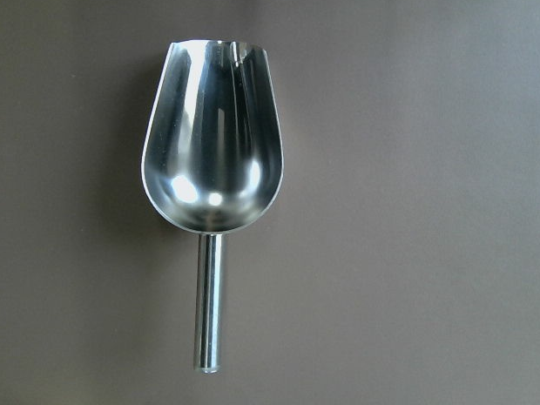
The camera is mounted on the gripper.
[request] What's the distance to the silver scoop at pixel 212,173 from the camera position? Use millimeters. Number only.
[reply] 289
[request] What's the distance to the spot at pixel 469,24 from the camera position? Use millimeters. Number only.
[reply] 314
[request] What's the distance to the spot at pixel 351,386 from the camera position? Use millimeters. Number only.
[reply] 337
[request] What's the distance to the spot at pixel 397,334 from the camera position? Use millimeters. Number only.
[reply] 335
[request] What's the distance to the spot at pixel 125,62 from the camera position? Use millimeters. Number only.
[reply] 307
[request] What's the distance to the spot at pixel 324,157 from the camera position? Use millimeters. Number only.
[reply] 320
